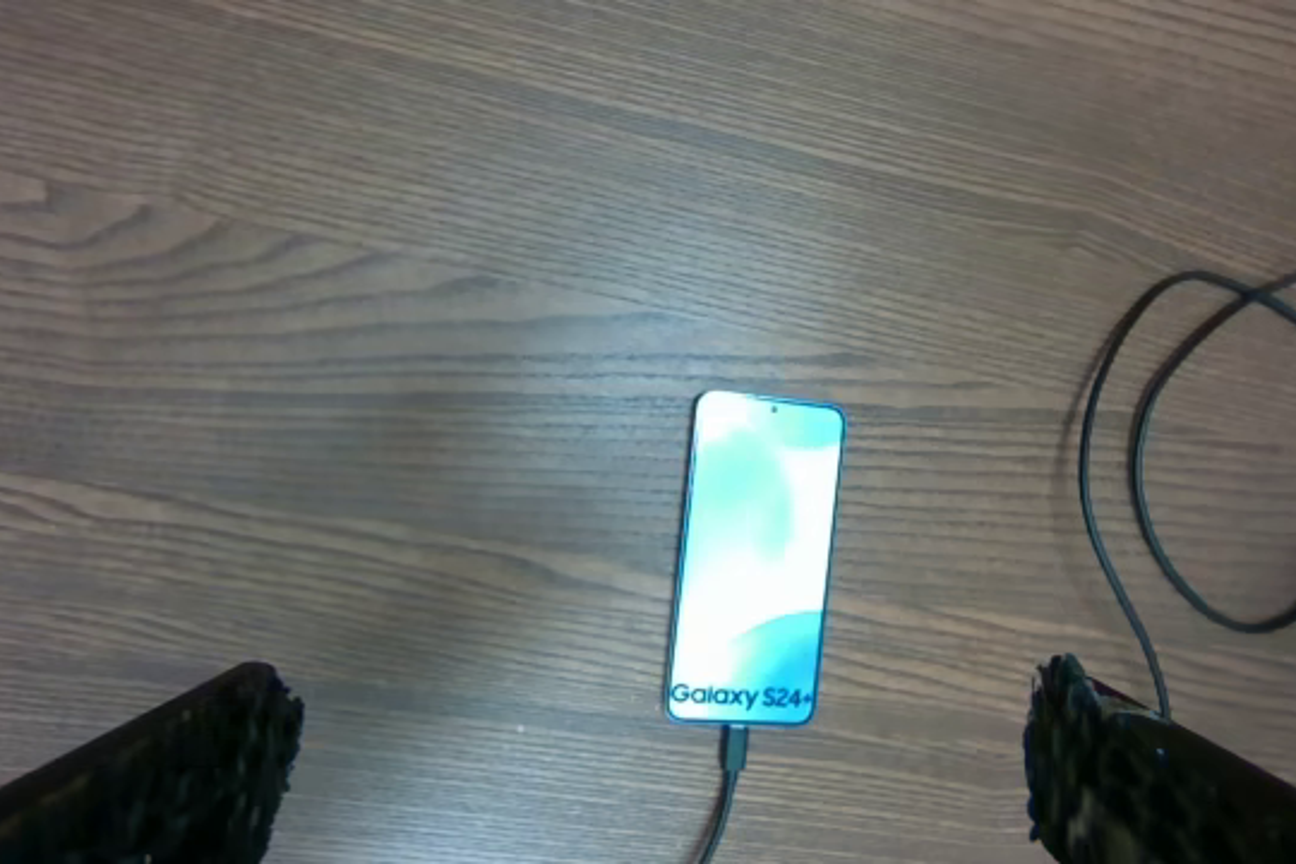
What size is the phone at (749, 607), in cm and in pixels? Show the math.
Real span ≈ 15.9 cm
Opposite edges: (737, 724), (772, 397)
Apparent span = √((772 − 737)² + (724 − 397)²) = 329 px
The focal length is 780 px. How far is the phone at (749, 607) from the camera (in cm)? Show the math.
Distance = focal length × real span ÷ apparent span = 780 × 15.9 ÷ 329 = 37.7 cm
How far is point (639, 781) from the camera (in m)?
0.375
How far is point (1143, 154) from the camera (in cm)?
42.8
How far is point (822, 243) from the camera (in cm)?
39.1
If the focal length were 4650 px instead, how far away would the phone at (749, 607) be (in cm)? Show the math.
Distance = focal length × real span ÷ apparent span = 4650 × 15.9 ÷ 329 = 224.7 cm
